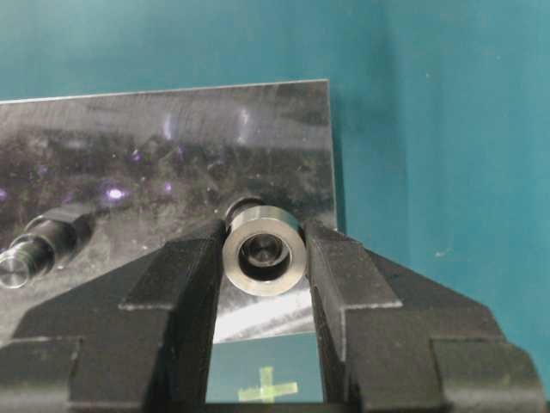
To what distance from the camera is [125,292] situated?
9.7cm

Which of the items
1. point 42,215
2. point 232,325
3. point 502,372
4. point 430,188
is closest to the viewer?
point 502,372

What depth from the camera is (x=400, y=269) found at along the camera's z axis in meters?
0.11

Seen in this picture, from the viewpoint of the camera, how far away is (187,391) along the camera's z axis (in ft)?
0.37

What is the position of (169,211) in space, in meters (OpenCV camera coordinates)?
(-0.039, -0.001, 0.211)

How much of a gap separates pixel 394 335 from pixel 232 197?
139 mm

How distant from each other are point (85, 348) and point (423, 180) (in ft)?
0.65

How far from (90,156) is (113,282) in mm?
114

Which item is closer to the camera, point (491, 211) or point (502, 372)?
point (502, 372)

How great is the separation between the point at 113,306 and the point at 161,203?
12.2cm

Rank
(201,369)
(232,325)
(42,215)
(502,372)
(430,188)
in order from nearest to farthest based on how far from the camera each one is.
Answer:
(502,372) < (201,369) < (42,215) < (232,325) < (430,188)

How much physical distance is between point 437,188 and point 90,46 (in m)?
0.16

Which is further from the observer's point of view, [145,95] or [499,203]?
[499,203]

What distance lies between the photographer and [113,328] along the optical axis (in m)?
0.08

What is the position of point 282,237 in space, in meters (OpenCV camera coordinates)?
(0.003, 0.006, 0.148)

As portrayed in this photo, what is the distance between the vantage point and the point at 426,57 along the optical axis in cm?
24.0

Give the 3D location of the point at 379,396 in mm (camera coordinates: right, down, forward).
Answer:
(15, 25, 78)

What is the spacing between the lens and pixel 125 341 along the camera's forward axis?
81 millimetres

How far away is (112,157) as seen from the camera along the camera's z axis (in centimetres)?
20.6

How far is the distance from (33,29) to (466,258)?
209 millimetres

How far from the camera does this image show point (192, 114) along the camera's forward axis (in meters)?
0.21

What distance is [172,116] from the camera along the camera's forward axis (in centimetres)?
20.6

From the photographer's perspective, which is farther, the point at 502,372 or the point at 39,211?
the point at 39,211
